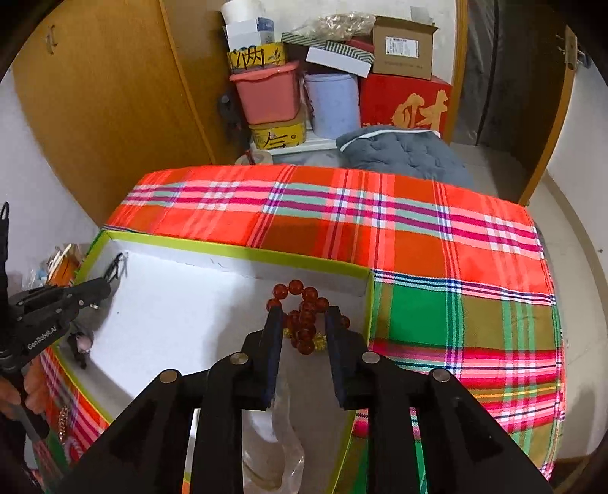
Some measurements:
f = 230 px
How much greater is the camera distance to the surface at (341,217) than to the surface at (252,346)? Answer in millimetres.
About 114 millimetres
From the camera's point of view, which is nearer: the surface at (493,246) or the surface at (433,141)?
The surface at (493,246)
Say the depth of the surface at (235,236). Answer in millimetres.
About 206 millimetres
Which of these two is further from the camera: the surface at (404,248), the surface at (404,345)?
The surface at (404,248)
how far is it the surface at (404,345) to the surface at (433,141)
Answer in millimetres.
About 748 millimetres
